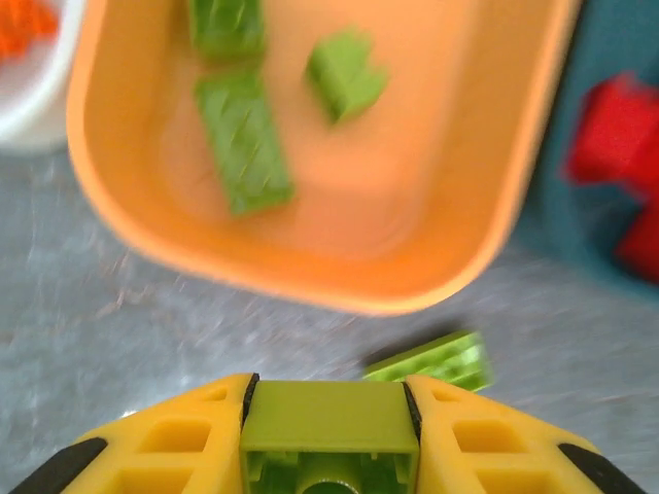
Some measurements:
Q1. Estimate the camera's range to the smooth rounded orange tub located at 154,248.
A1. 13.9 cm.

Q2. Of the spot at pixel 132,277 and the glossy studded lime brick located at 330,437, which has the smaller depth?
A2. The glossy studded lime brick located at 330,437.

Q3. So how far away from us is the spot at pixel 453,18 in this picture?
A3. 21.1 cm.

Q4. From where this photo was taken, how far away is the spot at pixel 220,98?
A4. 18.8 cm.

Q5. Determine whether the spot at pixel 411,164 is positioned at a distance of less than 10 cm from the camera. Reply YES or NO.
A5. NO.

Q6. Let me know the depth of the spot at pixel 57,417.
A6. 20.0 cm.

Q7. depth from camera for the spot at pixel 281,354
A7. 21.5 cm.

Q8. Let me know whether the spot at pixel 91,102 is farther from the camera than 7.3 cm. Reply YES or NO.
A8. YES.

